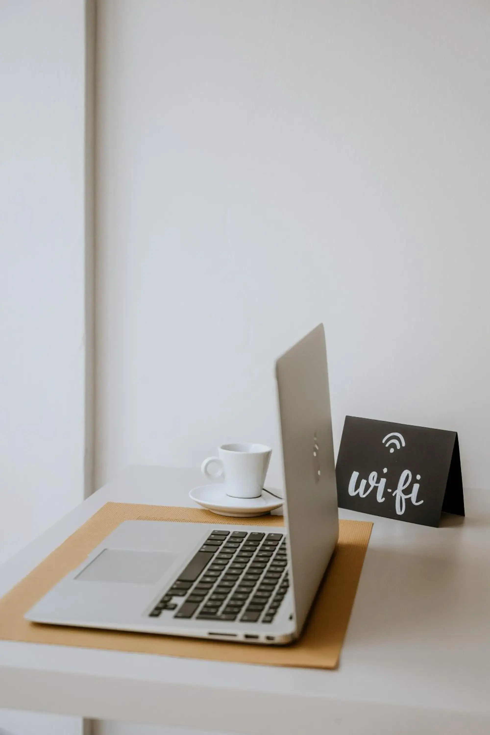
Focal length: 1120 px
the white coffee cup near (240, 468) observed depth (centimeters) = 125.3
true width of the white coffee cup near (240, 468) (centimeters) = 7.5
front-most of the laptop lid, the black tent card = laptop lid
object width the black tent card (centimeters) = 14.5
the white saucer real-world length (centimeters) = 10.1
